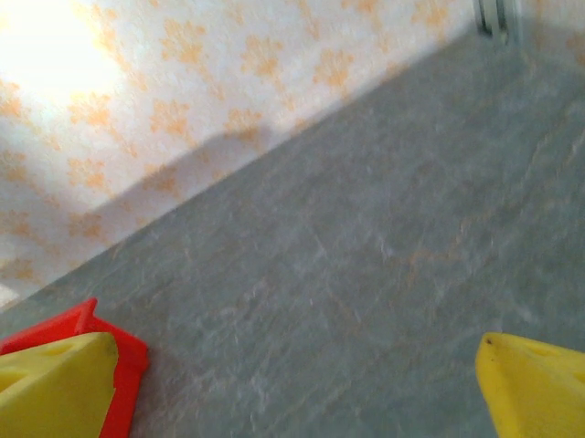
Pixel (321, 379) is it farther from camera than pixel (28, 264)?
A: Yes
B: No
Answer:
B
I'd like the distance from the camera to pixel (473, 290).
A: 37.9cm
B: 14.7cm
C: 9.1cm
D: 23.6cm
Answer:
D
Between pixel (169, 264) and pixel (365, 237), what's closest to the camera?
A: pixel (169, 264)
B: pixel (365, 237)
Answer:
B
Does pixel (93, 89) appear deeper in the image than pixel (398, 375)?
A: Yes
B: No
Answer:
A
